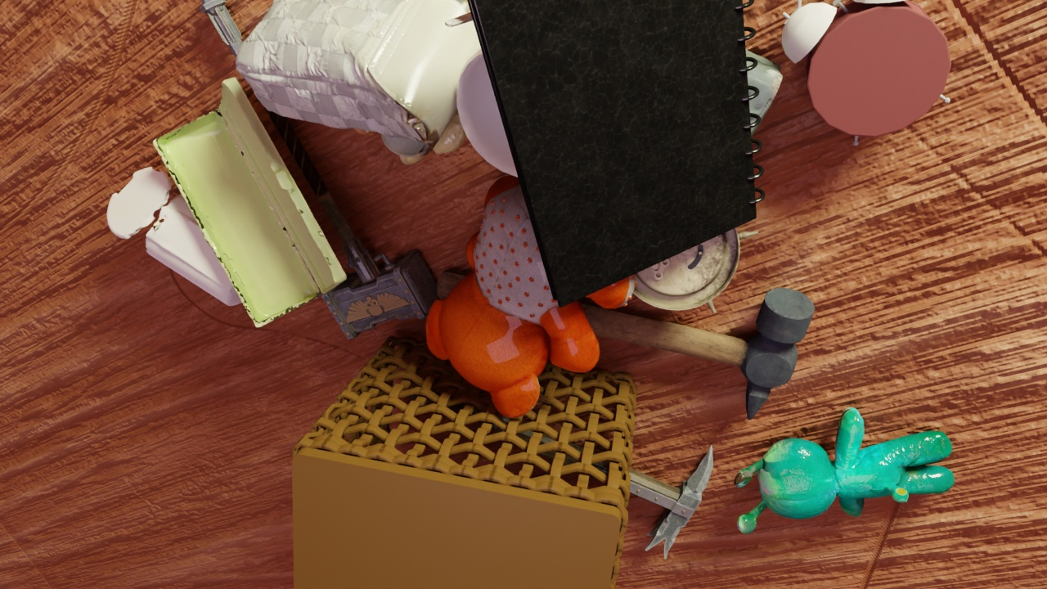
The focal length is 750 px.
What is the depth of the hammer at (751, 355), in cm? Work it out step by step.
Opposite edges: (438, 294), (814, 313)
Real size across the line of sight ≈ 33.5 cm
Size in the image = √((814 - 438)² + (313 - 294)²) = 376 px
Depth = focal length × real size / size in the image = 750 × 33.5 / 376 = 66.8 cm
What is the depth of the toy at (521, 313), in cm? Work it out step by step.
Opposite edges: (494, 183), (589, 371)
Real size across the line of sight ≈ 17.1 cm
Size in the image = √((589 - 494)² + (371 - 183)²) = 211 px
Depth = focal length × real size / size in the image = 750 × 17.1 / 211 = 60.8 cm
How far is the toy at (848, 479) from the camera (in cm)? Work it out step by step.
Opposite edges: (734, 480), (952, 446)
Real size across the line of sight ≈ 19.8 cm
Size in the image = √((952 - 734)² + (480 - 446)²) = 221 px
Depth = focal length × real size / size in the image = 750 × 19.8 / 221 = 67.2 cm
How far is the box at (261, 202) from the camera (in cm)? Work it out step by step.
Opposite edges: (221, 82), (336, 286)
Real size across the line of sight ≈ 20.2 cm
Size in the image = √((336 - 221)² + (286 - 82)²) = 234 px
Depth = focal length × real size / size in the image = 750 × 20.2 / 234 = 64.7 cm
